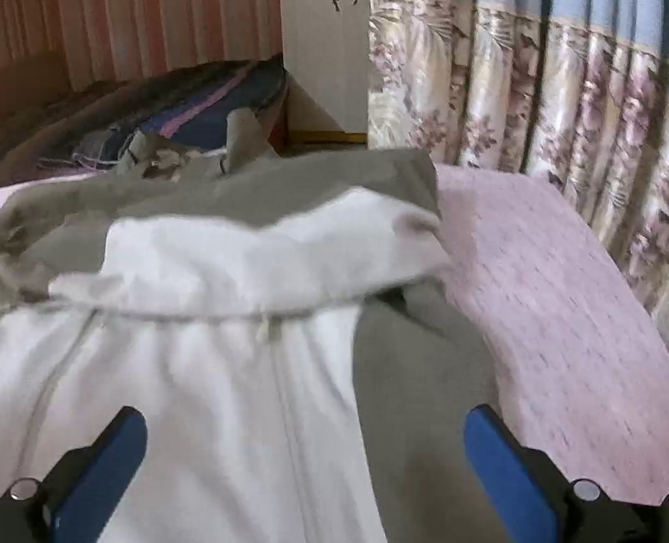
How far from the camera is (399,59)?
476mm

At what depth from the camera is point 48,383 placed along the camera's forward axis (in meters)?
0.203

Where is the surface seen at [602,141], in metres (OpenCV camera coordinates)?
(0.397, -0.194, 0.459)

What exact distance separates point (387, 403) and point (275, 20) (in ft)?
10.420

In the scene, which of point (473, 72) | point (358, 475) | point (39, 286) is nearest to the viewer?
point (358, 475)

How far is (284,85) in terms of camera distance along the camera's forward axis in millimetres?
2126

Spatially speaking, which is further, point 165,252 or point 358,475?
point 165,252

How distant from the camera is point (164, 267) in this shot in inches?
10.56

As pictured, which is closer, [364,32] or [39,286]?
[39,286]

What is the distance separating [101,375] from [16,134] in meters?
2.412

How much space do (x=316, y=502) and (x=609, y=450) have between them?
18.2 cm

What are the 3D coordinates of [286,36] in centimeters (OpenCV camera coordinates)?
(-27.6, -152.3, 219.8)

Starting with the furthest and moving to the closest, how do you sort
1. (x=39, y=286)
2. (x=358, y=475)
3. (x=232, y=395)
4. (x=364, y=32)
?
(x=364, y=32), (x=39, y=286), (x=232, y=395), (x=358, y=475)

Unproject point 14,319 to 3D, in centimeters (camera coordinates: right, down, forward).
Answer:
(-28.1, 3.9, 26.0)

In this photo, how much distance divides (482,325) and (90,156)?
1512 mm

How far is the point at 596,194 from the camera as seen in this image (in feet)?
1.675

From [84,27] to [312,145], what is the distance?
244.7 cm

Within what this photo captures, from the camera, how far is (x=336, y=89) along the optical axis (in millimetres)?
2406

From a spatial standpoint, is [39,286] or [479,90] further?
[479,90]

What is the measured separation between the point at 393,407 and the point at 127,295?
207 millimetres

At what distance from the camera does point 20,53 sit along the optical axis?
2.152m

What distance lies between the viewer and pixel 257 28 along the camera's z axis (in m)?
2.642

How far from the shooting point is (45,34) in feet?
7.791
